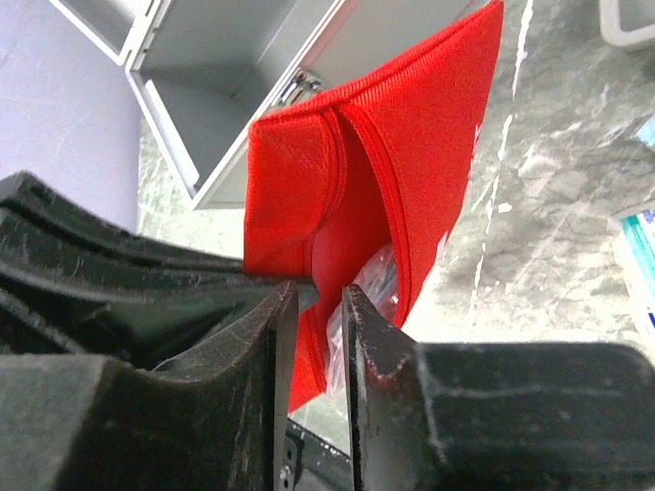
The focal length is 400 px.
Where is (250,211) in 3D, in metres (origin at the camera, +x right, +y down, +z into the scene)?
(-0.029, -0.011, 0.136)

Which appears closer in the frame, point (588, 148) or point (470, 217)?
point (588, 148)

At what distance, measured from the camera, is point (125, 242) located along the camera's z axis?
0.15m

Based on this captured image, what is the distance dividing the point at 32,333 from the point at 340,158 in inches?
4.18

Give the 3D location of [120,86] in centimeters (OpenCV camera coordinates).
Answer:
(-30.2, -22.0, 56.1)

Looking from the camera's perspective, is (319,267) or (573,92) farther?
(573,92)

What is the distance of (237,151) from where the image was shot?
10.63 inches

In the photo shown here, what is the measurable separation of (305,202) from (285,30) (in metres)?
0.32

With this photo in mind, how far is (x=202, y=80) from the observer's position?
0.40 m

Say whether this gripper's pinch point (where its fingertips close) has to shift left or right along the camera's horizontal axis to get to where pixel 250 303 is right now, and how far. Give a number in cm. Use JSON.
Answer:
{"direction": "left", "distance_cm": 3.2}

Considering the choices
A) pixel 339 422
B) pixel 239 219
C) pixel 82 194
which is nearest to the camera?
pixel 339 422

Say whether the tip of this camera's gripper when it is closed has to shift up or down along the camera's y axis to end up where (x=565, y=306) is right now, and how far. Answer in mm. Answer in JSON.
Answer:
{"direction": "down", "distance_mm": 25}

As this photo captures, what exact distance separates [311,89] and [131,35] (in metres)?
0.20

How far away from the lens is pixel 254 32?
0.38m

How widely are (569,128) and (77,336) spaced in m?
0.28

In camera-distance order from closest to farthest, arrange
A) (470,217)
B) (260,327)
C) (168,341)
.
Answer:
(260,327)
(168,341)
(470,217)

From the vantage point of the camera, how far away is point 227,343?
0.09 m

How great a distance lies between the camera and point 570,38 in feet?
0.82

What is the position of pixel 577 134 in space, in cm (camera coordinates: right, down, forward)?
(15.3, -6.8, 25.2)

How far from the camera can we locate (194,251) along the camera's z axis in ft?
0.55

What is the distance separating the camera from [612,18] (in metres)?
0.21

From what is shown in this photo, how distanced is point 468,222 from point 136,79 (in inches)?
12.04

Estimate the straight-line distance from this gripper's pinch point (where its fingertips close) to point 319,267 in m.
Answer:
0.03

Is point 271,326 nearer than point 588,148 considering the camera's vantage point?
Yes

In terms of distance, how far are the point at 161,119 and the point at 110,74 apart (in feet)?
0.95

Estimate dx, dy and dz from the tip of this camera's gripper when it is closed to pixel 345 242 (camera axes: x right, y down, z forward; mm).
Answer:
(7, -17, 22)

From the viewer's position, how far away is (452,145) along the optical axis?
0.516 ft
